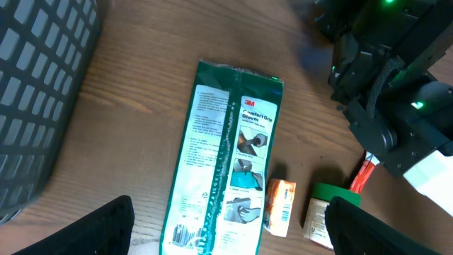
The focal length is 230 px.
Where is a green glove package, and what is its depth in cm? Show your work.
Pixel: (213, 222)
Edges: (178, 156), (266, 174)
Apparent size = √((266 − 178)² + (174 − 156)²) = 90 px
Actual size ≈ 13.0 cm
Distance = focal length × actual size ÷ apparent size = 230 × 13.0 ÷ 90 = 33.2 cm
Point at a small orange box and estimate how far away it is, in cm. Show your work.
Pixel: (280, 188)
Edges: (272, 235), (283, 180)
Apparent size = √((283 − 272)² + (235 − 180)²) = 56 px
Actual size ≈ 7.6 cm
Distance = focal length × actual size ÷ apparent size = 230 × 7.6 ÷ 56 = 31.2 cm
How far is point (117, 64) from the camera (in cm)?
37.1
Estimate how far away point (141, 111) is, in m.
0.36
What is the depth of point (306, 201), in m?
0.38
